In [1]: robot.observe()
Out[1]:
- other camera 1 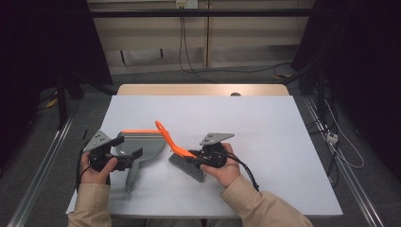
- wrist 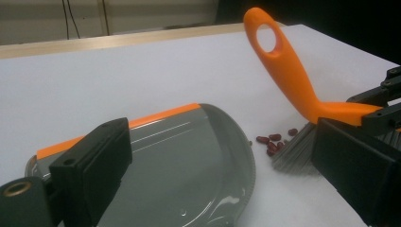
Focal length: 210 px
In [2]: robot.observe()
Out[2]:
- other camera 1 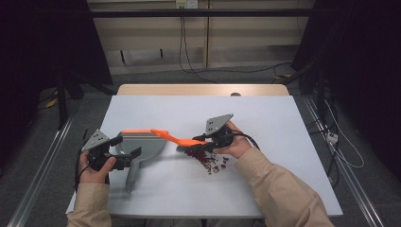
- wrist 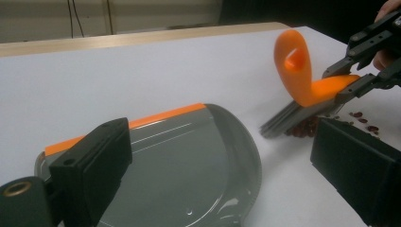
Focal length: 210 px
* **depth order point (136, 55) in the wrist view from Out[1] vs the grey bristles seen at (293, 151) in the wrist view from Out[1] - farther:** point (136, 55) in the wrist view from Out[1]
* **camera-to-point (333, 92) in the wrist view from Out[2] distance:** 21.7 centimeters
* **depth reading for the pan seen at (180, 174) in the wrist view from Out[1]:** 19.2 centimeters
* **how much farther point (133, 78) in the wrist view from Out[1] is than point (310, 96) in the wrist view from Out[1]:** 12.9 centimeters
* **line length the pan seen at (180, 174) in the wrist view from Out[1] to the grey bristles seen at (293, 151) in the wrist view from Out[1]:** 12.2 centimeters
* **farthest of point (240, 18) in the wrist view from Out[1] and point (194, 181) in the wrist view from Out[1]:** point (240, 18) in the wrist view from Out[1]
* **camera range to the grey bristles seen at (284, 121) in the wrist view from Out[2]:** 24.7 centimeters
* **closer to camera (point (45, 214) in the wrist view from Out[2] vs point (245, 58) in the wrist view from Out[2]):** point (45, 214) in the wrist view from Out[2]
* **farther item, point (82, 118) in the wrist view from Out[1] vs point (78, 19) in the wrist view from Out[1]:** point (78, 19) in the wrist view from Out[1]
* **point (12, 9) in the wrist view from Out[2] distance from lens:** 100.0 centimeters
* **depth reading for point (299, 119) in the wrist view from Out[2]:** 25.0 centimeters
